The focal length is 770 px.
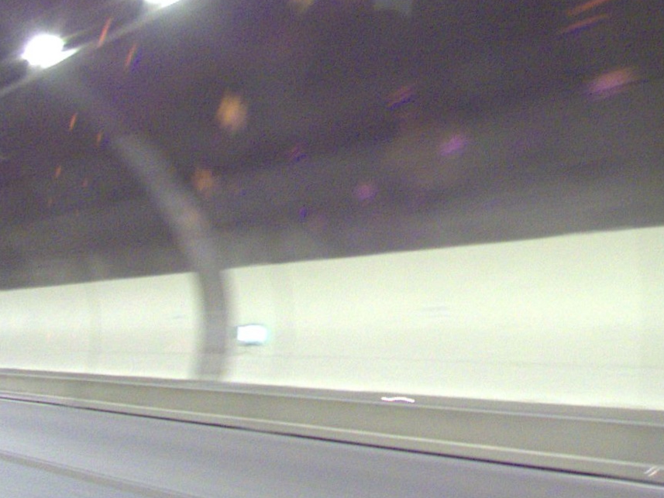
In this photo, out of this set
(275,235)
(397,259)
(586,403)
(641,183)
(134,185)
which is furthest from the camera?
(134,185)

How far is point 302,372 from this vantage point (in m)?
18.7

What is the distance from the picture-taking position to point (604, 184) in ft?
41.0

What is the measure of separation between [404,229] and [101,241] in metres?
12.0

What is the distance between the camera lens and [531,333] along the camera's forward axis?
14070 mm

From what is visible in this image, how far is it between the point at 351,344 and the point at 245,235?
4.11 m

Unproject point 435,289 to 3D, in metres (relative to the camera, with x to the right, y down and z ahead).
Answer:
(2.17, 0.81, 15.81)

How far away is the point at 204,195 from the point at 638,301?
442 inches

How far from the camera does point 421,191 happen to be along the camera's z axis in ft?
50.1

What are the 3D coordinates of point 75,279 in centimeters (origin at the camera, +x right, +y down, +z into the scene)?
(-851, 107, 2722)

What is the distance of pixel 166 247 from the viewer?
73.8 feet

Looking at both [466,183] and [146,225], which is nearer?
[466,183]

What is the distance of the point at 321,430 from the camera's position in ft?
32.9

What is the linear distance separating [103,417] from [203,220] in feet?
23.5

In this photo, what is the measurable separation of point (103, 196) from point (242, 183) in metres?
6.08

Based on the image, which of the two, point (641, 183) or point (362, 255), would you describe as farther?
point (362, 255)

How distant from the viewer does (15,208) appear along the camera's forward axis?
26687 millimetres

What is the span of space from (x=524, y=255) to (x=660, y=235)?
266 centimetres

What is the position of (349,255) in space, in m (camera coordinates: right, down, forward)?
(0.44, 0.14, 17.43)

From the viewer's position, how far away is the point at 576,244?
43.6 ft

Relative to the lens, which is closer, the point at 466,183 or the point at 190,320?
the point at 466,183

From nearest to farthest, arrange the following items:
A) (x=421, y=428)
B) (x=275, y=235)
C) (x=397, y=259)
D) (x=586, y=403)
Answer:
(x=421, y=428) → (x=586, y=403) → (x=397, y=259) → (x=275, y=235)

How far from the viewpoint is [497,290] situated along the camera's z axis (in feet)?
48.1
